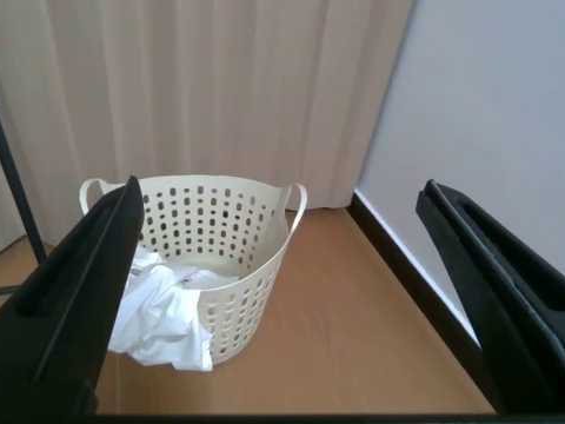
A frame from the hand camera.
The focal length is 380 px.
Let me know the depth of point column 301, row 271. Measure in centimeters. 116.5 cm
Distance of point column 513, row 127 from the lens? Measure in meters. 0.808 m
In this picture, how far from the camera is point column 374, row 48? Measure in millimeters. 1056 mm
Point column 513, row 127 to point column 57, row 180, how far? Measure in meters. 1.084 m
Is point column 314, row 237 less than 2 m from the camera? yes
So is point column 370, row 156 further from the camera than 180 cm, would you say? no
